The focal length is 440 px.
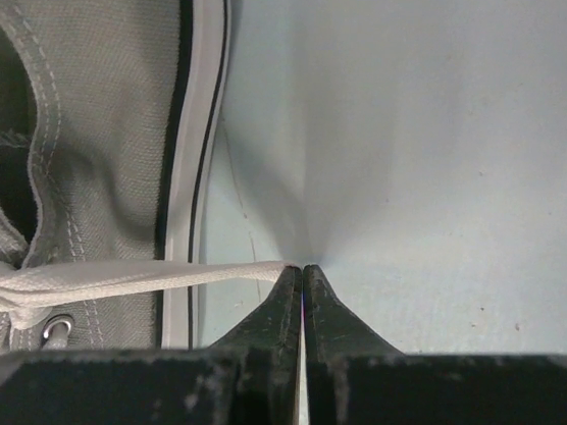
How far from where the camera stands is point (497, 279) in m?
0.138

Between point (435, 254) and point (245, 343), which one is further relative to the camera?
point (435, 254)

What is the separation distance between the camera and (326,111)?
0.135m

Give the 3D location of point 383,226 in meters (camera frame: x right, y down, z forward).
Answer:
(0.033, 0.005, 0.143)

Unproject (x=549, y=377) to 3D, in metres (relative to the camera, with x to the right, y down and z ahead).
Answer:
(0.020, 0.012, 0.031)

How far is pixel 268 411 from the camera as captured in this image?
0.046 m

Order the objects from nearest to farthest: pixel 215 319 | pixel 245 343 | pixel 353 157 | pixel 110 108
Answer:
pixel 245 343, pixel 110 108, pixel 353 157, pixel 215 319

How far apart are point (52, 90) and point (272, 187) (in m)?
0.069

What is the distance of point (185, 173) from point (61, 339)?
0.242 feet

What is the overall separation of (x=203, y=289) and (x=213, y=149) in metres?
0.058

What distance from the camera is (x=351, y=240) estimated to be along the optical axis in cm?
14.8

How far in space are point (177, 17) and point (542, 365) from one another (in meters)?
0.108

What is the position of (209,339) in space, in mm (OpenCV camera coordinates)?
(-31, 53, 182)

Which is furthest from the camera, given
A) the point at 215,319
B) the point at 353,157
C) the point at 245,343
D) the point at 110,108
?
the point at 215,319

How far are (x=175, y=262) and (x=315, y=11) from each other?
0.277ft

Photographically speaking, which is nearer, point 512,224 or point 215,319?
point 512,224

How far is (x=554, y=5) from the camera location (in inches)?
4.29

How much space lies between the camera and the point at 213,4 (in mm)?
119

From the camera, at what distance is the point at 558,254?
13.0 centimetres

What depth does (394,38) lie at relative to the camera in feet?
0.402

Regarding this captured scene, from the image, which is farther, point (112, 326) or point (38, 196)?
point (112, 326)

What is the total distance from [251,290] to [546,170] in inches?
4.22

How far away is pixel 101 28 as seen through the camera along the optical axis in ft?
0.346
